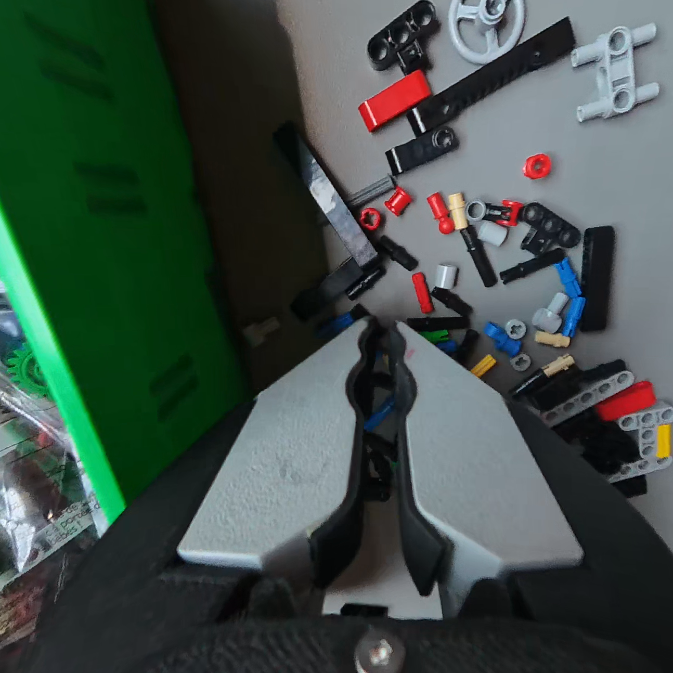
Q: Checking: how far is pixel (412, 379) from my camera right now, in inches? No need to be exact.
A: 4 inches
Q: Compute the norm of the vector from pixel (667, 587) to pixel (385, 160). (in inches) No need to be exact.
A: 6 inches
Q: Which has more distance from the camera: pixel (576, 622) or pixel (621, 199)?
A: pixel (621, 199)
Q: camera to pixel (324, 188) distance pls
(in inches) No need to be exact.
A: 6 inches
